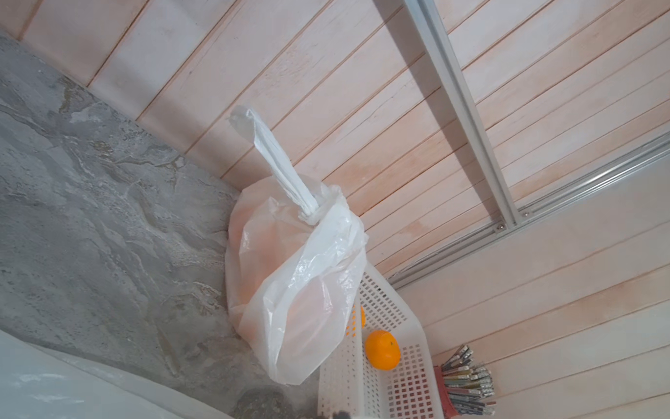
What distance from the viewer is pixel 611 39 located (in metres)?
0.542

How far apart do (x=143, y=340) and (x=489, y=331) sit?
0.691 m

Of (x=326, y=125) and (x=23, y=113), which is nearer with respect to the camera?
(x=23, y=113)

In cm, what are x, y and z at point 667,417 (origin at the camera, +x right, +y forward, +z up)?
(55.6, 51.7, -32.5)

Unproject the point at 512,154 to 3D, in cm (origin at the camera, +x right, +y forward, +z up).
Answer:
(35.8, 67.3, 10.1)

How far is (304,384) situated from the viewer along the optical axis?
1.502 ft

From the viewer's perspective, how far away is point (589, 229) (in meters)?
0.706

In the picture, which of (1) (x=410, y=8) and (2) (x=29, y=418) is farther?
(1) (x=410, y=8)

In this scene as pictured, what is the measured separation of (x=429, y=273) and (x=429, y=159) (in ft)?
1.091

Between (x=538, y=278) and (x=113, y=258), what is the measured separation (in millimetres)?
785

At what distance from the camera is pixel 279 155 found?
31.0 centimetres

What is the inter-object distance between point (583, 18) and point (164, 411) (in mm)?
720

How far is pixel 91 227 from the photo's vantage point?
331 mm

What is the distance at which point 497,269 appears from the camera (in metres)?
0.775

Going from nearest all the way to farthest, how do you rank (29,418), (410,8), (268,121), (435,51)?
(29,418), (410,8), (435,51), (268,121)

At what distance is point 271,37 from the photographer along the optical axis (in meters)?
0.447

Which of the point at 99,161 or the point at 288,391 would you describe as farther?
the point at 288,391

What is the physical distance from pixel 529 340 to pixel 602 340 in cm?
12.3

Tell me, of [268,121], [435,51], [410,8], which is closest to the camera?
[410,8]

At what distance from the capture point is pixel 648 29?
1.767 ft

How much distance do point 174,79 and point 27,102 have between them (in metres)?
0.156

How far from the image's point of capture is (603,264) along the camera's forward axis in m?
0.665

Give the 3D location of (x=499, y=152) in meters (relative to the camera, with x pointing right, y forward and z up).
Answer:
(0.328, 0.666, 0.103)
